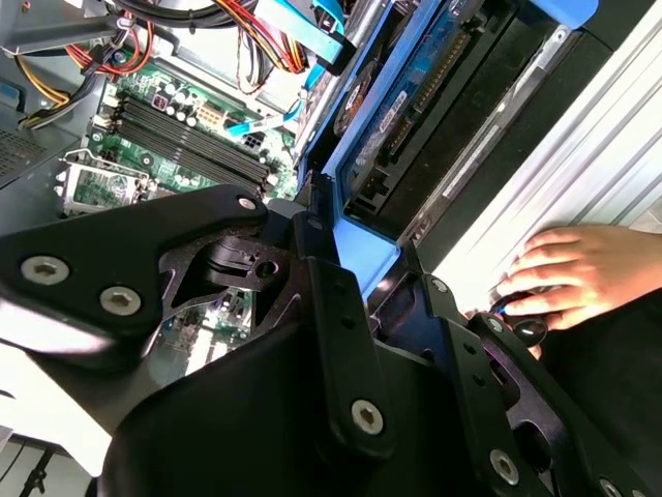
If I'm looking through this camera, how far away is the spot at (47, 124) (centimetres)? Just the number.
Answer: 35.1
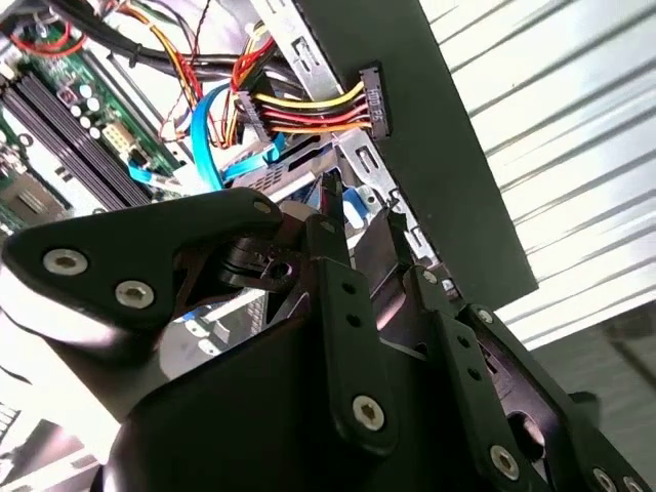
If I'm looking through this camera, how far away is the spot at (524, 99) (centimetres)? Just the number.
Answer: 32.5
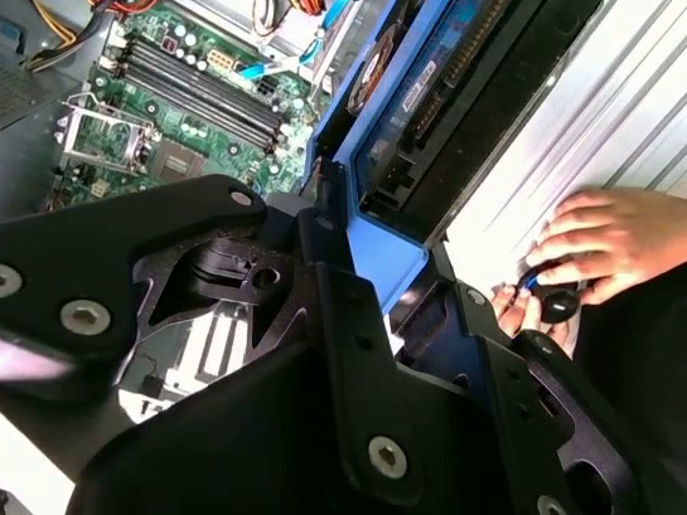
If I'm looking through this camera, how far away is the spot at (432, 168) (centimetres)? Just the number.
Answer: 13.4
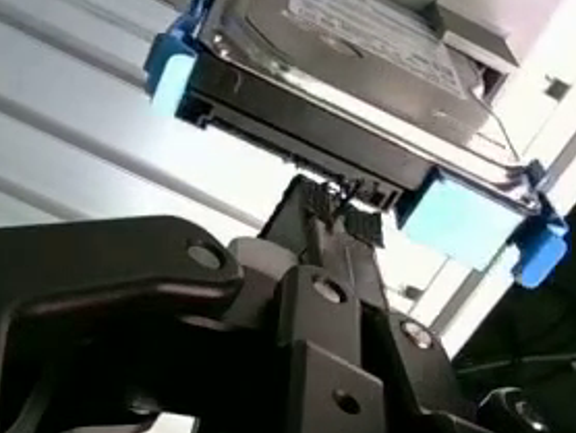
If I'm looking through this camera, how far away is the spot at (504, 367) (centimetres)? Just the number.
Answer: 144.7
